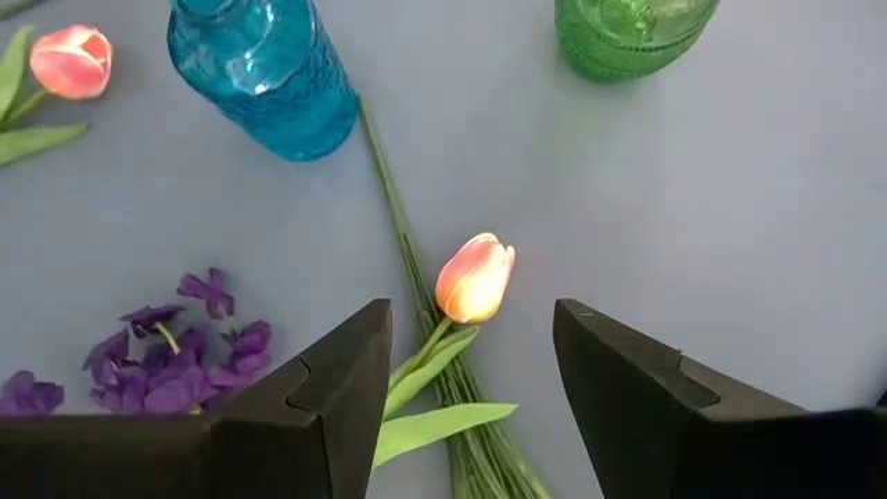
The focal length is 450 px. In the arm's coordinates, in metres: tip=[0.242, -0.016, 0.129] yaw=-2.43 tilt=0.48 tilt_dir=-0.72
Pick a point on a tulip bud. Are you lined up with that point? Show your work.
Tulip bud: at (476, 272)
Going straight down, the gripper lands at: (480, 311)
Gap right in the image ≈ -0.002 m
Gap up in the image ≈ 0.019 m
Image right, in the arm's axes = (cos(yaw), sin(yaw)) = (cos(-2.43), sin(-2.43)) = (-0.757, -0.653)
Image up, in the arm's axes = (-sin(yaw), cos(yaw)) = (0.653, -0.757)
Move = gap right · image right + gap up · image up = -0.002 · (-0.757, -0.653) + 0.019 · (0.653, -0.757) = (0.014, -0.013) m
Goal = tip + move = (0.242, -0.016) + (0.014, -0.013) = (0.256, -0.029) m
Length of the move = √(0.014² + (-0.013)²) = 0.019 m
Lined up (within 0.02 m)? 0.019 < 0.02, so yes
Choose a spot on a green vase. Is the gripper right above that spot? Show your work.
Green vase: at (627, 36)
Going straight down, the gripper lands at: (480, 311)
Gap right in the image ≈ 0.065 m
Gap up in the image ≈ 0.123 m
Image right, in the arm's axes = (cos(yaw), sin(yaw)) = (cos(-2.43), sin(-2.43)) = (-0.757, -0.653)
Image up, in the arm's axes = (-sin(yaw), cos(yaw)) = (0.653, -0.757)
Move = gap right · image right + gap up · image up = 0.065 · (-0.757, -0.653) + 0.123 · (0.653, -0.757) = (0.031, -0.136) m
Goal = tip + move = (0.242, -0.016) + (0.031, -0.136) = (0.273, -0.152) m
Length of the move = √(0.031² + (-0.136)²) = 0.139 m
Lined up (within 0.02 m)? 0.139 ≥ 0.02, so no
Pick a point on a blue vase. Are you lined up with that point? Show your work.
Blue vase: at (254, 56)
Going straight down, the gripper lands at: (480, 311)
Gap right in the image ≈ -0.087 m
Gap up in the image ≈ 0.098 m
Image right, in the arm's axes = (cos(yaw), sin(yaw)) = (cos(-2.43), sin(-2.43)) = (-0.757, -0.653)
Image up, in the arm's axes = (-sin(yaw), cos(yaw)) = (0.653, -0.757)
Move = gap right · image right + gap up · image up = -0.087 · (-0.757, -0.653) + 0.098 · (0.653, -0.757) = (0.130, -0.017) m
Goal = tip + move = (0.242, -0.016) + (0.130, -0.017) = (0.372, -0.033) m
Length of the move = √(0.130² + (-0.017)²) = 0.131 m
Lined up (within 0.02 m)? 0.131 ≥ 0.02, so no
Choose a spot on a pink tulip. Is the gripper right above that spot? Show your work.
Pink tulip: at (72, 53)
Going straight down, the gripper lands at: (480, 311)
Gap right in the image ≈ -0.209 m
Gap up in the image ≈ 0.129 m
Image right, in the arm's axes = (cos(yaw), sin(yaw)) = (cos(-2.43), sin(-2.43)) = (-0.757, -0.653)
Image up, in the arm's axes = (-sin(yaw), cos(yaw)) = (0.653, -0.757)
Move = gap right · image right + gap up · image up = -0.209 · (-0.757, -0.653) + 0.129 · (0.653, -0.757) = (0.242, 0.039) m
Goal = tip + move = (0.242, -0.016) + (0.242, 0.039) = (0.484, 0.023) m
Length of the move = √(0.242² + 0.039²) = 0.245 m
Lined up (within 0.02 m)? 0.245 ≥ 0.02, so no
